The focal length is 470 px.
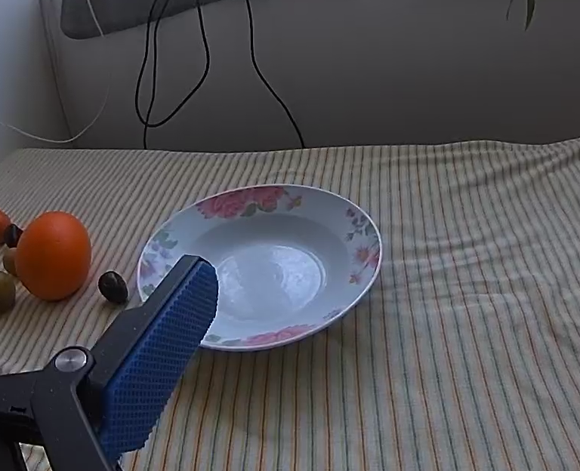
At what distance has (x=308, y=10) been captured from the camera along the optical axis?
0.542 metres

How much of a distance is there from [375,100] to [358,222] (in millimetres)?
313

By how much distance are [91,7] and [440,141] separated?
558 mm

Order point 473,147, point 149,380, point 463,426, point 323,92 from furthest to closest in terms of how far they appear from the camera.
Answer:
point 323,92 > point 473,147 > point 463,426 > point 149,380

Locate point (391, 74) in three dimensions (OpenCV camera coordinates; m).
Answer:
(0.131, -0.212, 0.577)

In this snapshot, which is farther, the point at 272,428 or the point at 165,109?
the point at 165,109

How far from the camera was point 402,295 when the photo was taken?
323 mm

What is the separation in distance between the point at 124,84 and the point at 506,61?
0.553 meters

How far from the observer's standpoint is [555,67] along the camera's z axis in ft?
1.733

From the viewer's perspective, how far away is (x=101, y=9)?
1.945ft

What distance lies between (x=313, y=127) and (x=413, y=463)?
509 mm

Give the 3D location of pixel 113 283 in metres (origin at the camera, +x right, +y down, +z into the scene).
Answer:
(-0.137, 0.042, 0.342)

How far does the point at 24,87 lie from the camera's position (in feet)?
2.016

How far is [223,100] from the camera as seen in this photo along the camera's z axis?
2.081 feet

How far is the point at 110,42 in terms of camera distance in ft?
2.026

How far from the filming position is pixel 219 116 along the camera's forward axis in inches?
25.67

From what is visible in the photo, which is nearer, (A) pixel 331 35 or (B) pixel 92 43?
(A) pixel 331 35

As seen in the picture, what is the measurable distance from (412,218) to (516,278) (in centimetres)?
11.1

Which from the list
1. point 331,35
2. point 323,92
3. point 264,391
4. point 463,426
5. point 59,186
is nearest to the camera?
point 463,426

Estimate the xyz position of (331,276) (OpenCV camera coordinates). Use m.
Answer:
(0.029, 0.030, 0.335)

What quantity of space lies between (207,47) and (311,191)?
321mm

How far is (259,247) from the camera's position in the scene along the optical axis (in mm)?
379

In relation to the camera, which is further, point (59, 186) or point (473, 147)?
point (59, 186)
